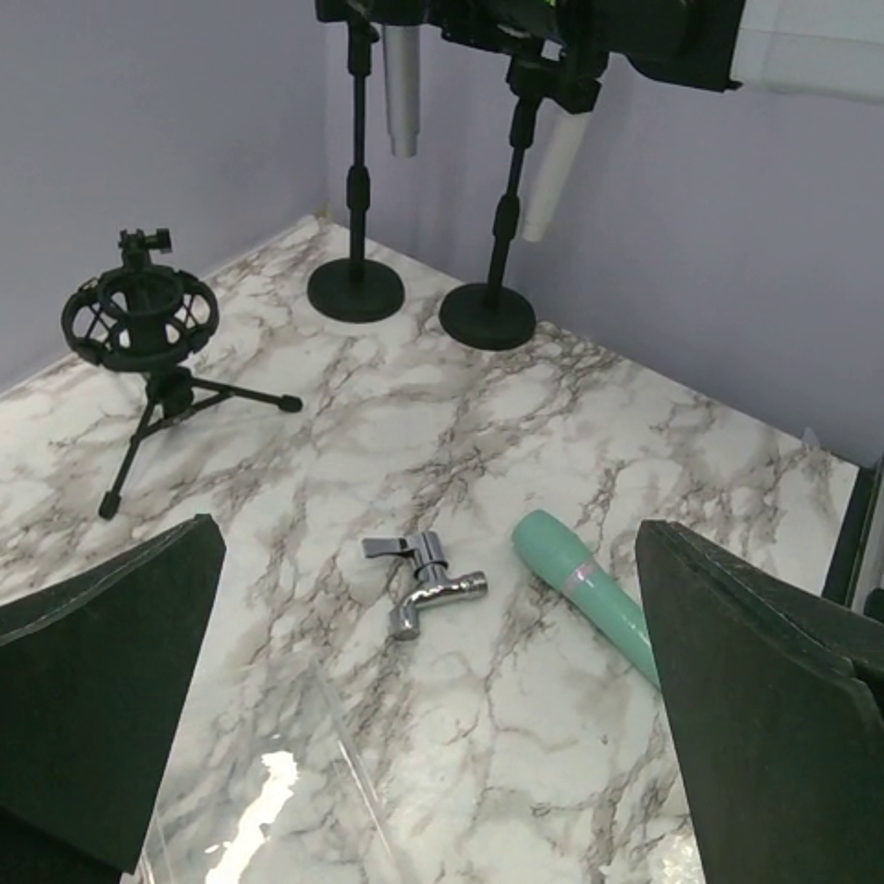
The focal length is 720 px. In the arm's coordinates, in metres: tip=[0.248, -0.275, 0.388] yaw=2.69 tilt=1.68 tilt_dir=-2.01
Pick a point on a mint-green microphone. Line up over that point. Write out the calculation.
Mint-green microphone: at (546, 544)
Going straight down, the gripper lands: below the picture
Error right in the picture: about 0.111 m
Error up in the picture: about 0.266 m
Picture right, in the arm's axes = (cos(yaw), sin(yaw)) = (cos(2.69), sin(2.69)) = (-0.900, 0.436)
Picture up, in the arm's axes = (-sin(yaw), cos(yaw)) = (-0.436, -0.900)
Move = error right * picture right + error up * picture up = 0.111 * (-0.900, 0.436) + 0.266 * (-0.436, -0.900) = (-0.216, -0.191) m
Target = tip + move = (0.248, -0.275) + (-0.216, -0.191) = (0.032, -0.466) m
Distance to move = sqrt((-0.216)^2 + (-0.191)^2) = 0.288 m
Already lined up (within 0.02 m)? 0.288 >= 0.02, so no
